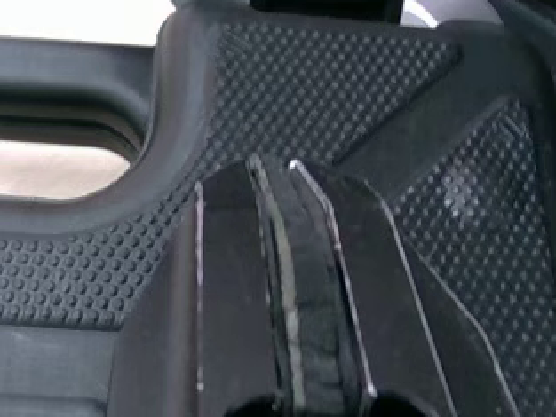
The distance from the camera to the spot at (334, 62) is 0.13m.
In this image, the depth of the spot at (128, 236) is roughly 0.11m.
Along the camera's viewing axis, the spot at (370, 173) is 0.12m out.
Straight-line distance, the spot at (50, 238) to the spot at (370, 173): 0.05m.
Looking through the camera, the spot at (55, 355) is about 0.10m away.
